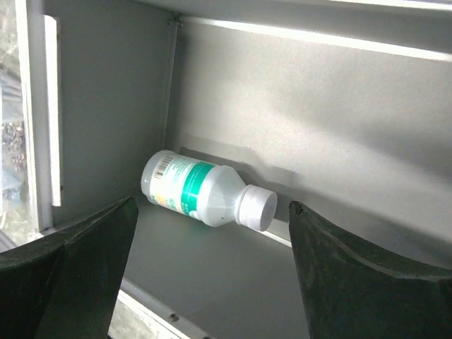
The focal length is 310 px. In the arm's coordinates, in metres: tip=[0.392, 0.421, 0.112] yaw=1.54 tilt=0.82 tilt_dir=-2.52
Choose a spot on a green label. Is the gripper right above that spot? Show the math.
Green label: at (203, 191)
Spot straight below the gripper: (285, 167)
Error right in the picture ~ -0.039 m
Error up in the picture ~ -0.011 m
Picture right, in the arm's axes = (cos(yaw), sin(yaw)) = (cos(1.54), sin(1.54)) = (0.031, 1.000)
Picture up, in the arm's axes = (-sin(yaw), cos(yaw)) = (-1.000, 0.031)
Move = error right * picture right + error up * picture up = -0.039 * (0.031, 1.000) + (-0.011) * (-1.000, 0.031) = (0.010, -0.039) m
Goal = tip + move = (0.392, 0.421) + (0.010, -0.039) = (0.402, 0.382) m
Distance to move = sqrt(0.010**2 + (-0.039)**2) = 0.040 m
Lined up (within 0.02 m)? 0.040 >= 0.02, so no
